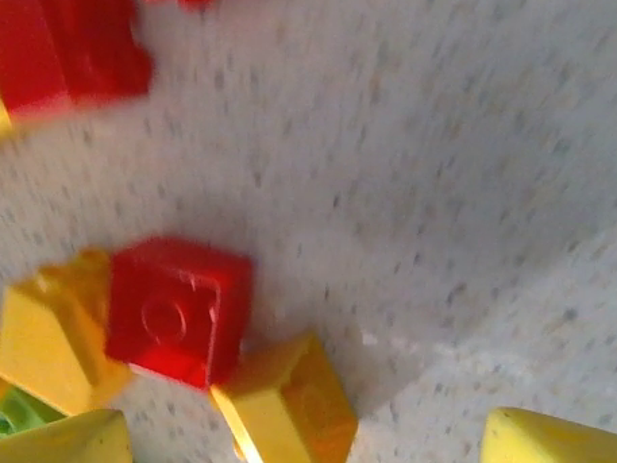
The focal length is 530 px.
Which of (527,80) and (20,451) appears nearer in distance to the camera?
(20,451)

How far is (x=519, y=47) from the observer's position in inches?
4.56

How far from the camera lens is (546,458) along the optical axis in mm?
71

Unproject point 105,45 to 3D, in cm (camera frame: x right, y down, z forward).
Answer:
(-4.8, -4.5, 12.5)

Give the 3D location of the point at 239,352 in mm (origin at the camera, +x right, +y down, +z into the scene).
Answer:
(-19, 34, 147)

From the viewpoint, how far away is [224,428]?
0.165 metres

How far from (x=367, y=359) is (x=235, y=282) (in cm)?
4.2

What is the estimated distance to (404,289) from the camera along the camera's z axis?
13.7 cm

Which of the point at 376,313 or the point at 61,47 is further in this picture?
the point at 376,313

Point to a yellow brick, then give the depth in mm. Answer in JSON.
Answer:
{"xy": [288, 416], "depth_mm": 120}

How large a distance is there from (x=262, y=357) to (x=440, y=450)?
0.055m

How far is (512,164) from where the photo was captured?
122 mm

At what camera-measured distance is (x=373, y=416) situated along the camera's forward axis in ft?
0.487

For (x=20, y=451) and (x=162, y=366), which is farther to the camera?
(x=162, y=366)

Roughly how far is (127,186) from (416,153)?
0.083 metres

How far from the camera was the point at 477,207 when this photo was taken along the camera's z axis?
12.7cm

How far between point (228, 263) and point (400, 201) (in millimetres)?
47

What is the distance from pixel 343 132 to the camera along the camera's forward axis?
131 mm
